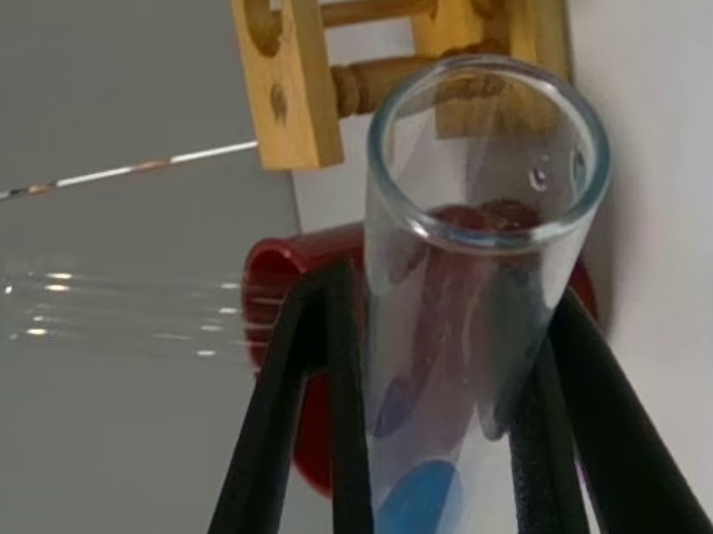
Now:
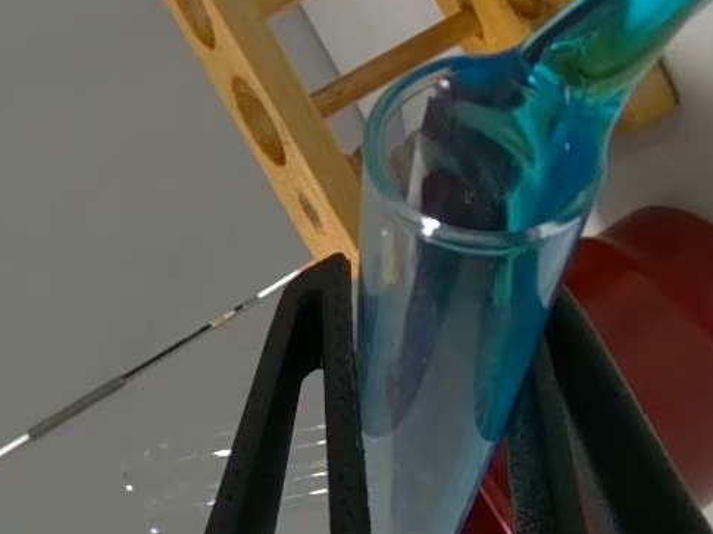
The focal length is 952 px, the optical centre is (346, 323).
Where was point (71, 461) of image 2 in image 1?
out of view
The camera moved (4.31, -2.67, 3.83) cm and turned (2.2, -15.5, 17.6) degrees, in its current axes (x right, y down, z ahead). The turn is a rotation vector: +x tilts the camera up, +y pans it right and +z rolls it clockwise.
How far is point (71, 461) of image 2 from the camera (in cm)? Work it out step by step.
Match in image 1: out of view, so can't triangulate
Depth by eye ≈ 40.3 cm
